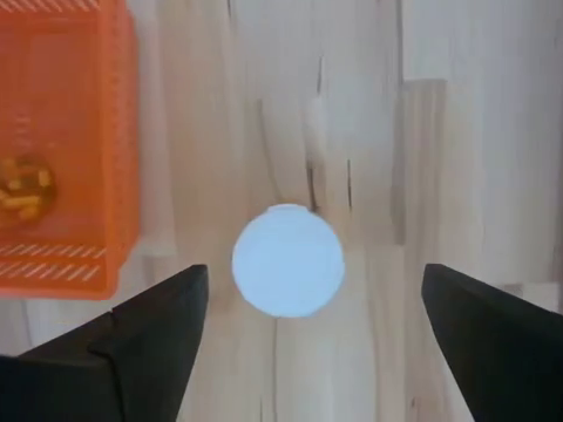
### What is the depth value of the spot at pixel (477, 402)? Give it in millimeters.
82 millimeters.

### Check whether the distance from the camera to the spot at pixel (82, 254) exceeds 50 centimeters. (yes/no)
No.

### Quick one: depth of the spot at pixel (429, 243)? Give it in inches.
8.5 inches.

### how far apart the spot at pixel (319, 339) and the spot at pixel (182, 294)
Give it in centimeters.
15.7 centimeters.

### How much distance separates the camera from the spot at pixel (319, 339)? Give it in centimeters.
22.4 centimeters.

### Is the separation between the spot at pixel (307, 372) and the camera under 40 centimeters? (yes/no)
Yes.

